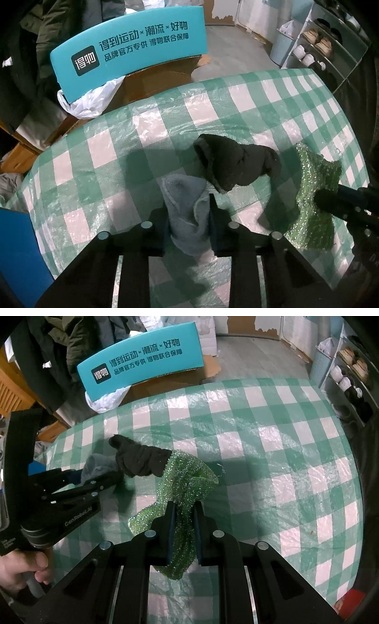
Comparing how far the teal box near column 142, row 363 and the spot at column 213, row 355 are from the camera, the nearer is the teal box near column 142, row 363.
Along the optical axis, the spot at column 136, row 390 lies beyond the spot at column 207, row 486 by 240 millimetres.
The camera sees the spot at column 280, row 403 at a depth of 173 millimetres.
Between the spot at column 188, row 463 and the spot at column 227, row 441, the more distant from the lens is the spot at column 227, row 441.
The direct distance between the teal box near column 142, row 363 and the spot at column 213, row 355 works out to 798 millimetres.
